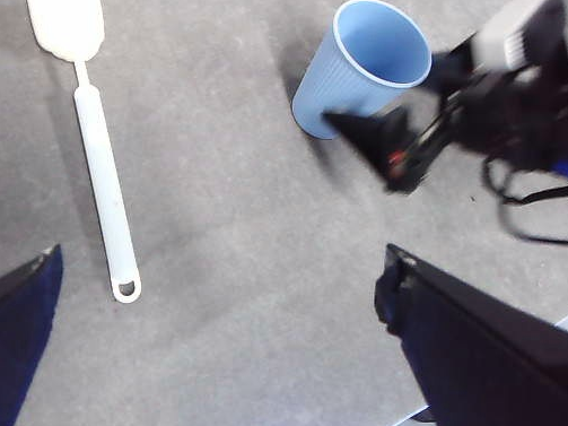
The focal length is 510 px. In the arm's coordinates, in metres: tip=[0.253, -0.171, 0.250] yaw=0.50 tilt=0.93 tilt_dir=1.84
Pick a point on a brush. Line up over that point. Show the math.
Brush: pixel (99, 183)
Where the gripper would land: (115, 385)
Offset right in the picture ≈ -0.028 m
Offset up in the picture ≈ 0.129 m
Picture right, in the arm's axes = (cos(yaw), sin(yaw)) = (cos(0.50), sin(0.50)) = (0.878, 0.479)
Picture up, in the arm's axes = (-sin(yaw), cos(yaw)) = (-0.479, 0.878)
Move = offset right × picture right + offset up × picture up = -0.028 × (0.878, 0.479) + 0.129 × (-0.479, 0.878) = (-0.086, 0.100) m
Goal = tip + move = (0.253, -0.171) + (-0.086, 0.100) = (0.167, -0.071) m
Distance to move = √((-0.086)² + 0.100²) = 0.132 m
Lined up to begin with (within 0.02 m)? 0.132 ≥ 0.02, so no
